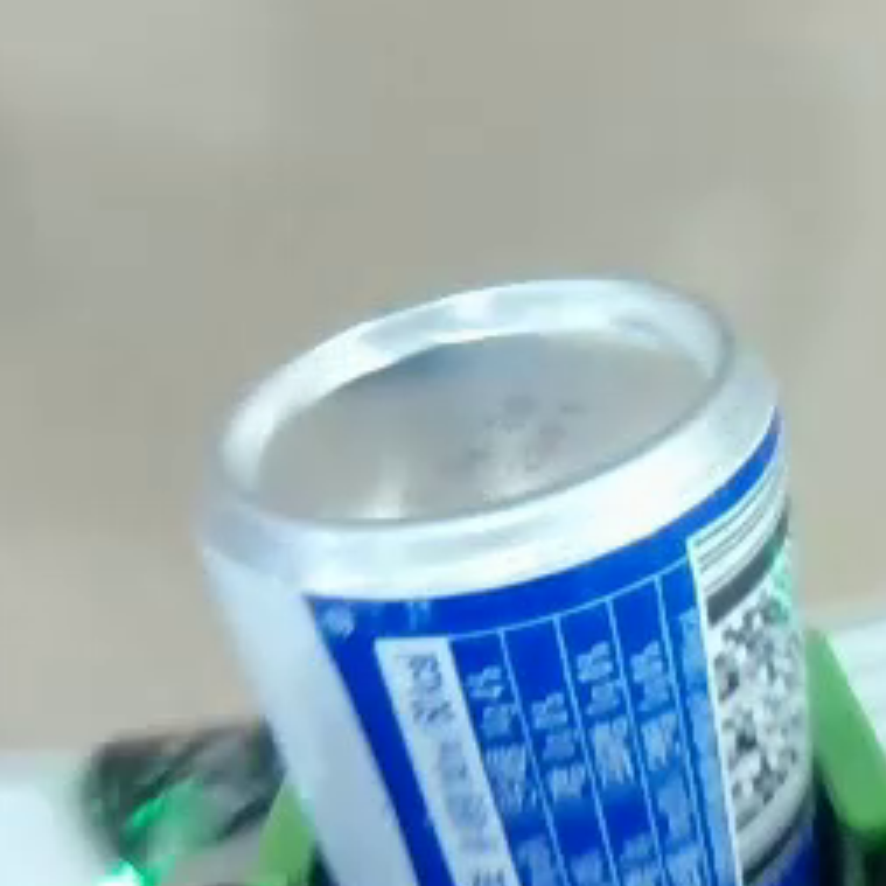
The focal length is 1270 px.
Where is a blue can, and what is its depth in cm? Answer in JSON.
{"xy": [541, 677], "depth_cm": 9.3}
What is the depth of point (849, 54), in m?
0.307
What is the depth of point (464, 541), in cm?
9.1
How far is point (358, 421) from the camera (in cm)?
11.0
